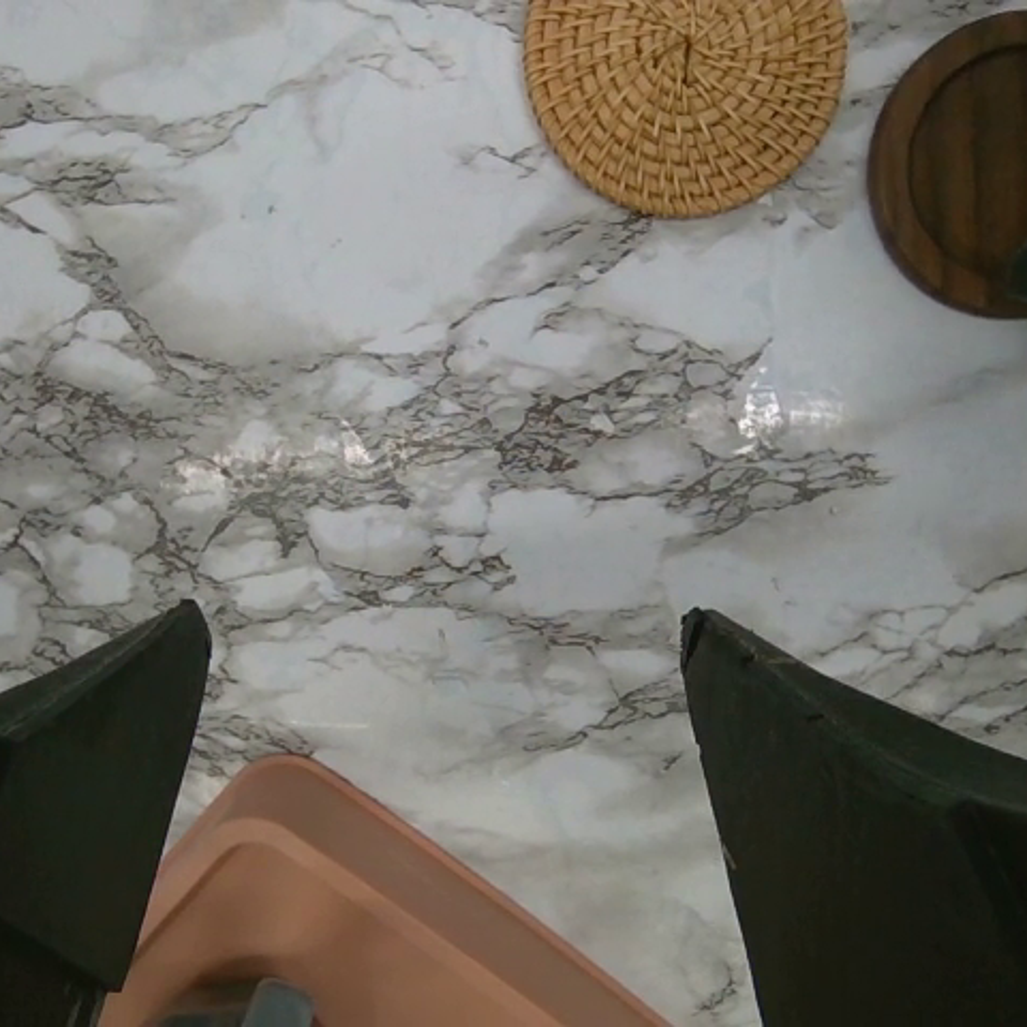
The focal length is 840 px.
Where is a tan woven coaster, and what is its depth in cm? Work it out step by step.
Pixel: (687, 97)
Endpoints: (533, 110), (835, 110)
Apparent size = 835 - 533 = 302 px
Actual size ≈ 9.1 cm
Distance from the camera = focal length * actual size / apparent size = 840 * 9.1 / 302 = 25.3 cm
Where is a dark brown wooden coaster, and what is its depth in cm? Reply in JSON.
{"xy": [987, 161], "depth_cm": 25.1}
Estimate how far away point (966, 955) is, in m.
0.07
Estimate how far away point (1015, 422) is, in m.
0.26
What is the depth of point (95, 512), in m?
0.28
